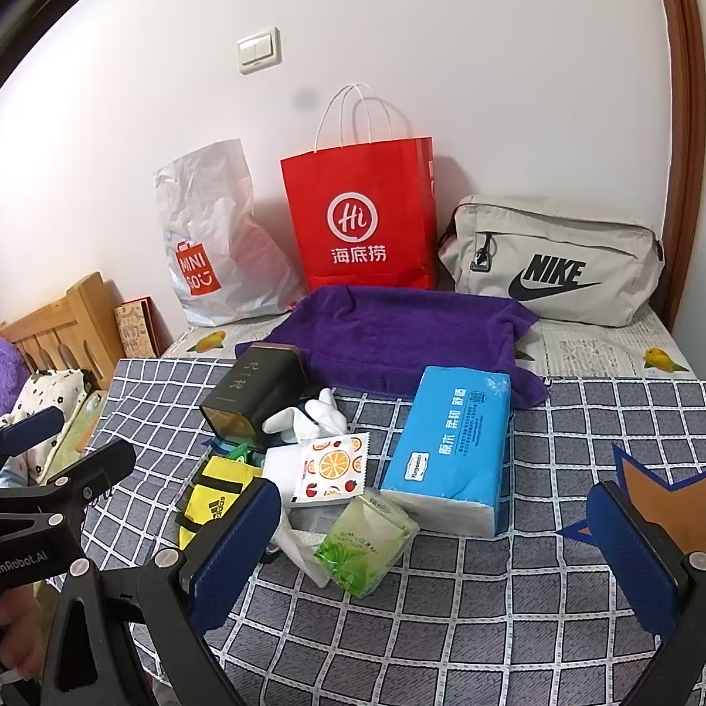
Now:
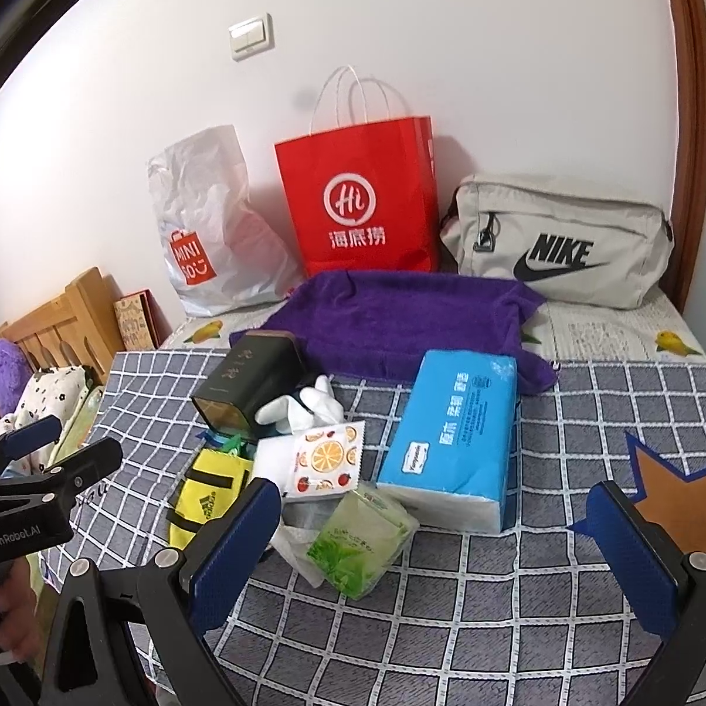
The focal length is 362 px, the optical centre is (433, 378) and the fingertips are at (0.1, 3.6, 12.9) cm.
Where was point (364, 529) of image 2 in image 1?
[369, 531]
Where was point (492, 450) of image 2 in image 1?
[488, 460]
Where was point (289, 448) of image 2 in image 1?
[298, 457]
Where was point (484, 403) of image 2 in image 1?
[480, 416]
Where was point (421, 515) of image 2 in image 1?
[421, 520]
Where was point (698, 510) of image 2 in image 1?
[681, 517]
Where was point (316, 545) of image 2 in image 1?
[323, 547]
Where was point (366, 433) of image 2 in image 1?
[369, 443]
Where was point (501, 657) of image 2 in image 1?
[495, 650]
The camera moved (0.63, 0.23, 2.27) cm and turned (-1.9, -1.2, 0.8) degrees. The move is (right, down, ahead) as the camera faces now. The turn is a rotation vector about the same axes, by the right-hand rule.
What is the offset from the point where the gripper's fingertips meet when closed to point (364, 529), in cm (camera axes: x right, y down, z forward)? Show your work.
In image 1: (369, 531)
Lens distortion: small
With the camera's turn undone = (369, 531) rotated by (1.9, 1.2, -0.8) degrees = (380, 517)
Disparity in x = 380 - 364 = 16 px
Pixels from centre = 380 - 433 = -53 px
Depth = (focal length * move right - pixels from centre * move ahead) / disparity = (362 * 0.63 - (-53) * 2.27) / 16 = (228.06 - (-120.31)) / 16 = 348.37 / 16 = 21.8 cm
Right of the camera ~ -4.5 cm
Down from the camera ~ 9.8 cm
From the fingertips = (right, down, depth) - fingertips = (-4.5, 9.8, 21.8) - (0.1, 3.6, 12.9) = (-4.6, 6.2, 8.9) cm
Between the fingers? no
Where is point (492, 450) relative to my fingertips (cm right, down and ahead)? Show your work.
In image 1: (488, 460)
Lens distortion: small
With the camera's turn undone = (488, 460) rotated by (1.9, 1.2, -0.8) degrees = (496, 447)
Disparity in x = 496 - 492 = 4 px, too small to triangulate
Depth ~ 25.3 cm
Right of the camera ~ 4.2 cm
Down from the camera ~ 5.2 cm
From the fingertips = (right, down, depth) - fingertips = (4.2, 5.2, 25.3) - (0.1, 3.6, 12.9) = (4.1, 1.6, 12.4) cm
Between the fingers? no
